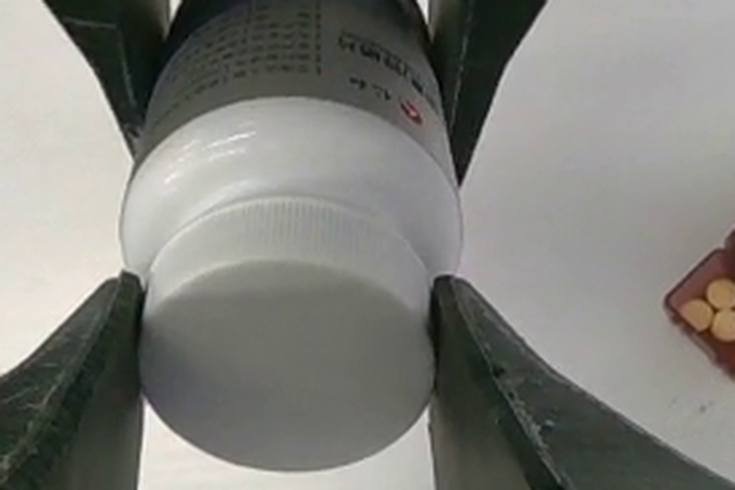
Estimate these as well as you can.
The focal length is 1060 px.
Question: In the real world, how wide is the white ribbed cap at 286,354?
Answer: About 3.6 centimetres.

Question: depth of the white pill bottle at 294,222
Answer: About 13.1 centimetres.

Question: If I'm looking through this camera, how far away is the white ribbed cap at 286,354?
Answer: About 13.4 centimetres.

